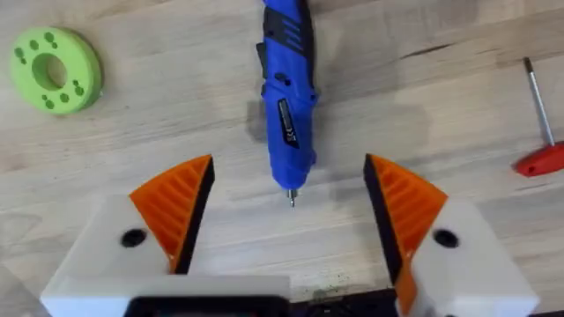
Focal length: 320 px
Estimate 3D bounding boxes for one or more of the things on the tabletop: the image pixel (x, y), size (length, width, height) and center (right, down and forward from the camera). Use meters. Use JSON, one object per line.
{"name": "green plastic ring", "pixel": [32, 50], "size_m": [0.088, 0.085, 0.022], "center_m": [-0.234, -0.092, 0.342]}

